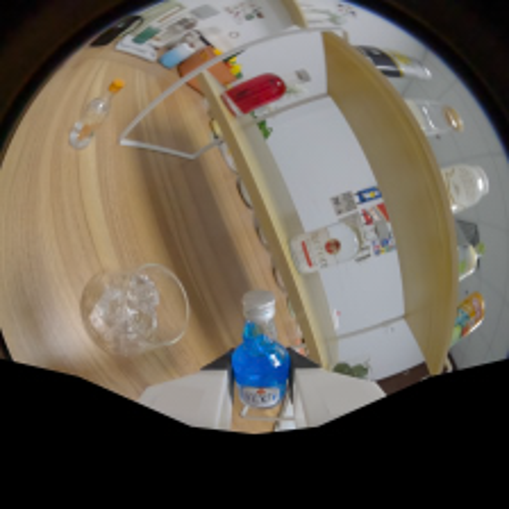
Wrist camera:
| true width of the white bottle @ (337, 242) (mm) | 33 |
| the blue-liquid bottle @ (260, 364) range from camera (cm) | 10 |
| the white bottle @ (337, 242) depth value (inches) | 6 |
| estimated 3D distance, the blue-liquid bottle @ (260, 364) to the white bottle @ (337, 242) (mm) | 120 |
